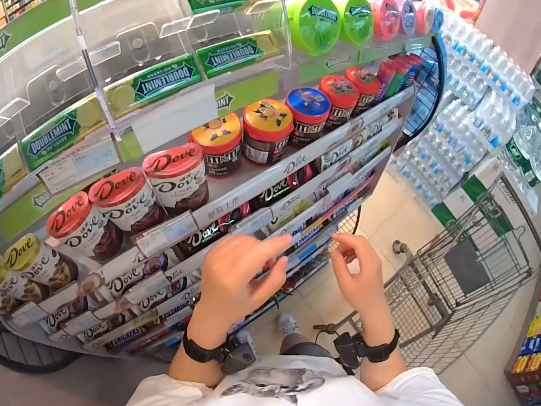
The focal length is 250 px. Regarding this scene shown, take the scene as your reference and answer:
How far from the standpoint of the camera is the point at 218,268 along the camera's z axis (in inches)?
9.15

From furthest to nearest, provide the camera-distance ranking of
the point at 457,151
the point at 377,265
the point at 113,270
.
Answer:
1. the point at 457,151
2. the point at 377,265
3. the point at 113,270

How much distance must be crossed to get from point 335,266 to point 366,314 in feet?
0.29

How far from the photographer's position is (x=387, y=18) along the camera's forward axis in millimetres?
242

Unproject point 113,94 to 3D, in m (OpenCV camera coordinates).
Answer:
(-0.121, -0.079, 0.149)

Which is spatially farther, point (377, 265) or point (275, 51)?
point (377, 265)

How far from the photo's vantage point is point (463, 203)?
137.5cm

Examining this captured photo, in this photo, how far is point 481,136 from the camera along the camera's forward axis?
109.0 centimetres

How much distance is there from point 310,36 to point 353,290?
12.08 inches

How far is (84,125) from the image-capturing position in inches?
5.61

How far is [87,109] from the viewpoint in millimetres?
140

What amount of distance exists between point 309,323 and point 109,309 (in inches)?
47.14

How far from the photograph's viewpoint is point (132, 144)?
0.18 m

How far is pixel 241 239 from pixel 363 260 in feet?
0.53

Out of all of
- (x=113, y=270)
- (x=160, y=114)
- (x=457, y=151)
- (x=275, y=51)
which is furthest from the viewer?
(x=457, y=151)

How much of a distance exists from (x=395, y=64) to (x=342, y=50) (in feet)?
0.61

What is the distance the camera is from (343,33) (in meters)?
0.22

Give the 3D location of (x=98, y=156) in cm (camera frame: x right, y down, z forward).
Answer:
(-14.5, -3.5, 17.0)

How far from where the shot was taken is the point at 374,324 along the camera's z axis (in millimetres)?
311

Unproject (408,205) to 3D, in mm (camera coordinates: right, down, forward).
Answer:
(1194, 48, 1926)

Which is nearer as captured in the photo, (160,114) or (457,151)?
(160,114)

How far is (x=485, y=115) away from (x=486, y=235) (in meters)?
0.73
